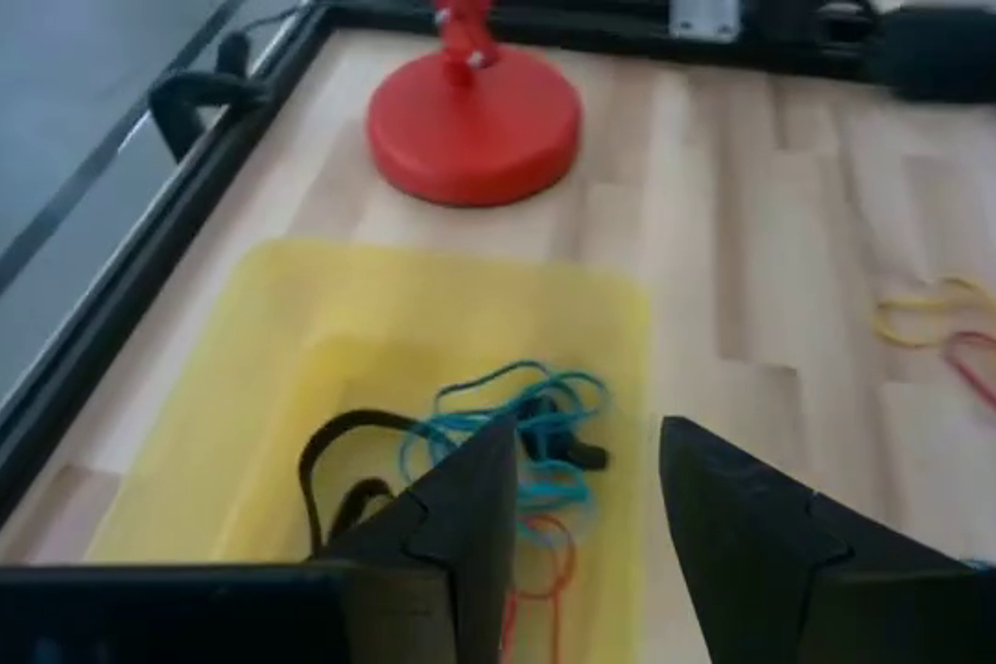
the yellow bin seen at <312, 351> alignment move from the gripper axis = 13.0 centimeters left, then 6.0 centimeters down
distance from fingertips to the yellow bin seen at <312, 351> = 24.6 centimeters
